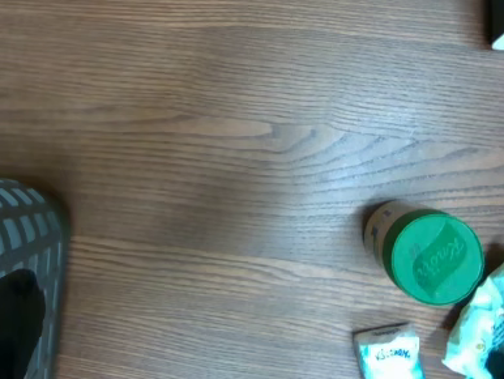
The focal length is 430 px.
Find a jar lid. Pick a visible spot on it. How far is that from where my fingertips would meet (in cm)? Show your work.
Where the fingertips would meet: pixel (245, 295), depth: about 9.5 cm
Jar lid: pixel (438, 248), depth: about 29.7 cm
Ahead = object depth - fingertip depth = 29.7 - 9.5 = 20.2 cm
Right of the fingertips: about 13.3 cm
Down from the fingertips: about 3.9 cm
Straight-line distance = sqrt(ahead^2 + right^2 + down^2) = sqrt(20.2^2 + 13.3^2 + 3.9^2) = 24.5 cm
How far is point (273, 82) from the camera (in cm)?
38.8
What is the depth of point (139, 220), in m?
0.39
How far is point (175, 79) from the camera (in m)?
0.39
